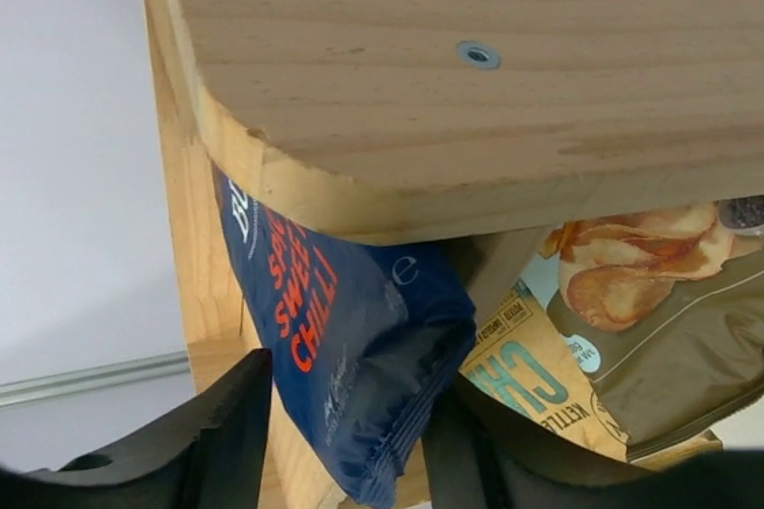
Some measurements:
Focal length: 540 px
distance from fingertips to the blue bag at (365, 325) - 2.0in
